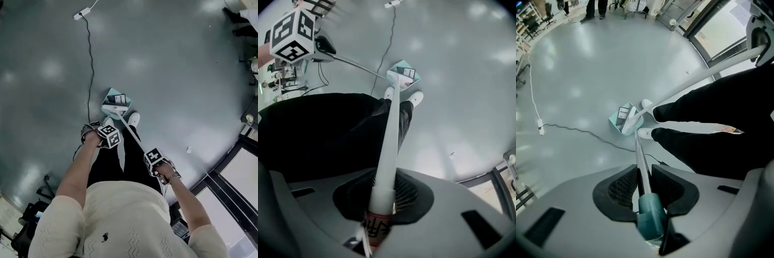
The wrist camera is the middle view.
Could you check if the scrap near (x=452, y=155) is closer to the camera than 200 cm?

Yes

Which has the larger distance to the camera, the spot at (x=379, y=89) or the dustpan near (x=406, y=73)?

The spot at (x=379, y=89)

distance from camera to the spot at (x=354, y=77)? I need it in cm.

78.5 cm

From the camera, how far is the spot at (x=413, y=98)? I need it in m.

0.659 m

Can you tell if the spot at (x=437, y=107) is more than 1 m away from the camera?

No

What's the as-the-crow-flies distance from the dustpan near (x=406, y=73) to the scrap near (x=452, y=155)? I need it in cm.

109.6 cm

